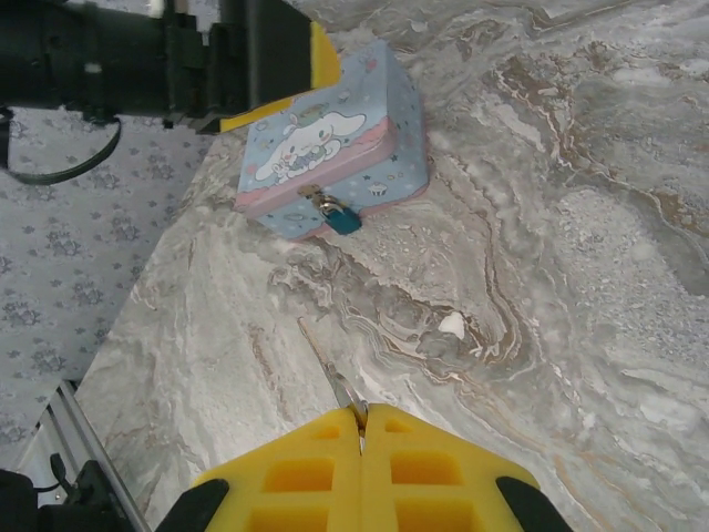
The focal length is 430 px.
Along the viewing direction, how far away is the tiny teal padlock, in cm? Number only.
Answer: 40.1
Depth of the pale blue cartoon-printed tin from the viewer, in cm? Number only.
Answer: 36.3
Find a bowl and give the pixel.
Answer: bowl not visible
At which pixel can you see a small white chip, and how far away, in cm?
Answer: (452, 324), 31.5 centimetres
